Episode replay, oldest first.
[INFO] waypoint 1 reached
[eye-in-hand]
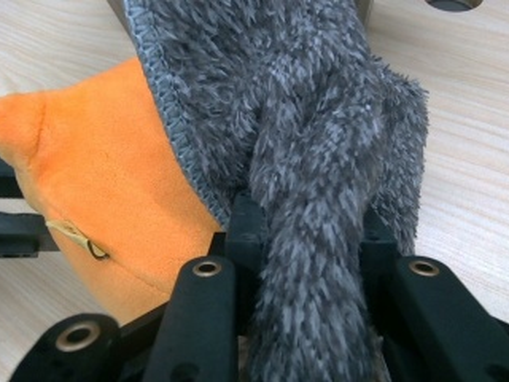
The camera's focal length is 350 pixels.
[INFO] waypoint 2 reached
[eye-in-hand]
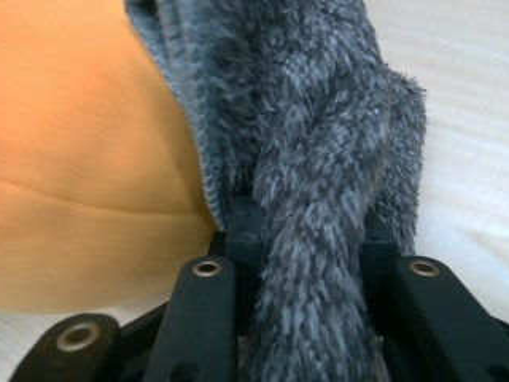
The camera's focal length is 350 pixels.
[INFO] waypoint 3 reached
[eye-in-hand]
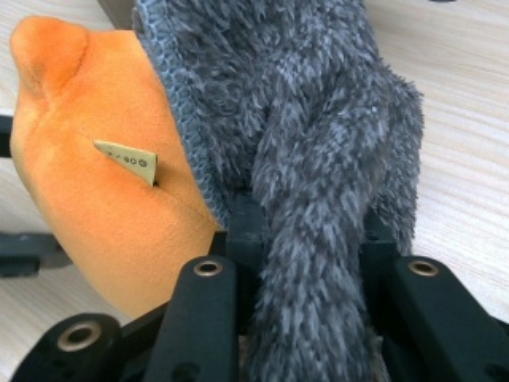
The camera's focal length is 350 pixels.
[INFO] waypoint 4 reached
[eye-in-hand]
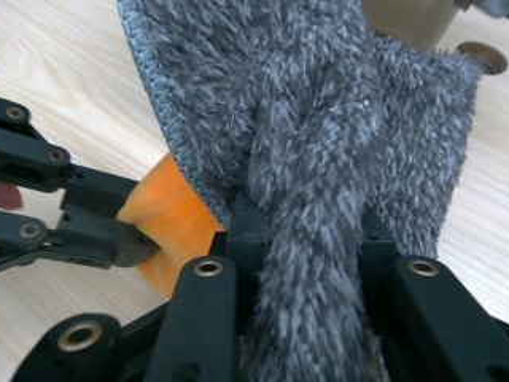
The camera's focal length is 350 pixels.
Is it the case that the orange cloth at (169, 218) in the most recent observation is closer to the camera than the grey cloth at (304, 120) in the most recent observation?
No
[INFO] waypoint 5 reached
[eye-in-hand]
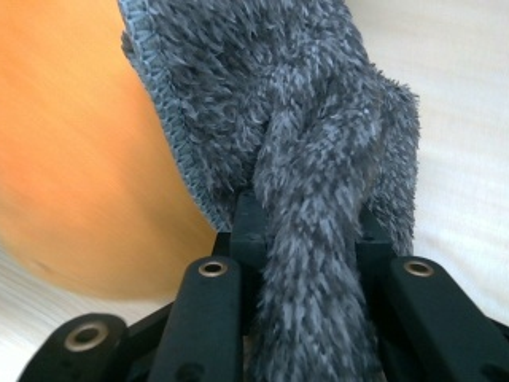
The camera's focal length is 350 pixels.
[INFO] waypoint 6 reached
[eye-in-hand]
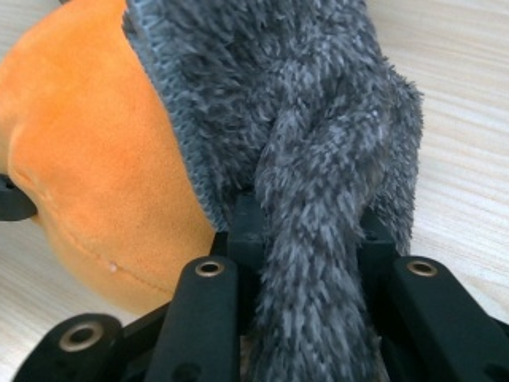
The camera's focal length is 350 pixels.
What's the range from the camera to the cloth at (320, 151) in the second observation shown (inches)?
The depth is 3.3 inches.
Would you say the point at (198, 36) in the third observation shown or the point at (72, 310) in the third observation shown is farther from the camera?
I think the point at (72, 310) in the third observation shown.
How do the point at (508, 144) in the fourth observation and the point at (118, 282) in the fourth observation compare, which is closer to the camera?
It looks like the point at (118, 282) in the fourth observation is nearer.
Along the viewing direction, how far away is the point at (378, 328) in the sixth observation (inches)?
It's roughly 3.0 inches from the lens.
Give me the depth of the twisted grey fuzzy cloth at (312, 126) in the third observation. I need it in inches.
Its depth is about 3.6 inches.
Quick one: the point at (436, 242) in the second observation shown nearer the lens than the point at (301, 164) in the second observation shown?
No
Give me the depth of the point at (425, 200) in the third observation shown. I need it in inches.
Roughly 7.9 inches.
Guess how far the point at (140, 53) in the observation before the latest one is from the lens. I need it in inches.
Somewhere near 3.4 inches.
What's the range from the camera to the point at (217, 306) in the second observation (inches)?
Looks like 2.4 inches.
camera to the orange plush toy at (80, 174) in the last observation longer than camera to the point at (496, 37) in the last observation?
No
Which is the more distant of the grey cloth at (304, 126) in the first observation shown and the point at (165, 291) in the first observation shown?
That would be the point at (165, 291) in the first observation shown.
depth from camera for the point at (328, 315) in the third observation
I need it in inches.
It's roughly 2.6 inches from the lens.
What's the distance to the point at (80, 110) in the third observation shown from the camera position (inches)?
4.3 inches, roughly.
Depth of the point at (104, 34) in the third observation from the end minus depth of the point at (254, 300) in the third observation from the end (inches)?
It's 10.1 inches farther away.
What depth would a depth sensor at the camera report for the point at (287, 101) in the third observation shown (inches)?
Maybe 3.6 inches.
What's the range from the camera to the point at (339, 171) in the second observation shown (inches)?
Approximately 3.1 inches.
